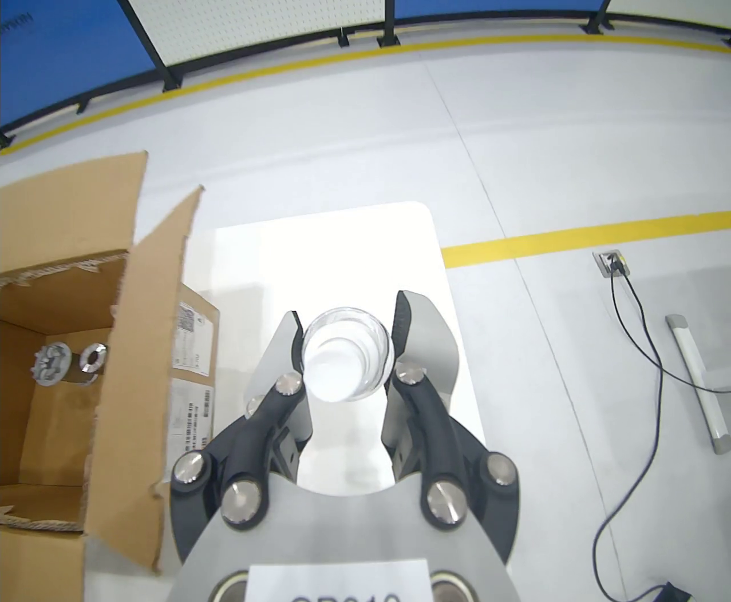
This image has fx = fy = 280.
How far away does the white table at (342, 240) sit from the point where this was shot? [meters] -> 0.436m.
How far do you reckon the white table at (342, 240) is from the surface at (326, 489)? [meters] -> Just about 0.330m.
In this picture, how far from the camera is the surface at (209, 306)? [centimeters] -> The surface at (209, 306) sits about 37.2cm away.
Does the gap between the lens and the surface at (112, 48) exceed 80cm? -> yes
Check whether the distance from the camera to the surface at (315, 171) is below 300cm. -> yes
